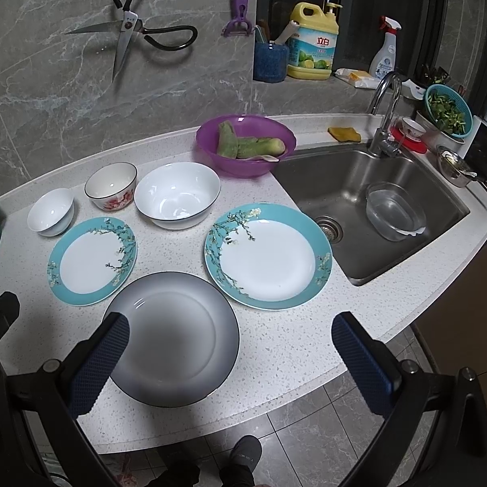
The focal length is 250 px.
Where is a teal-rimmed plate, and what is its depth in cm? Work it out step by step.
Pixel: (267, 255)
Edges: (207, 236), (328, 276)
Size in the image = √((328 − 207)² + (276 − 236)²) = 127 px
Actual size ≈ 22.6 cm
Depth = focal length × actual size ÷ size in the image = 250 × 22.6 ÷ 127 = 44.5 cm
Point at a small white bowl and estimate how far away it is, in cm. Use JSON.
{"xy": [176, 195], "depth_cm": 54.2}
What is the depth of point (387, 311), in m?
0.37
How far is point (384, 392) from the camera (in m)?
0.06
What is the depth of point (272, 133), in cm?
61.8
